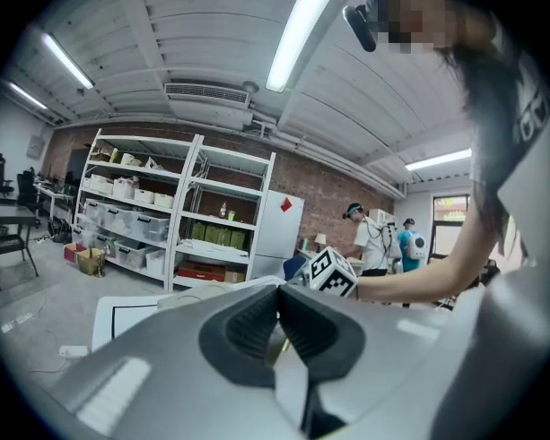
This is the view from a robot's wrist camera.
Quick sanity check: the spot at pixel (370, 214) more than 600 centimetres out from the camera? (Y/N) N.
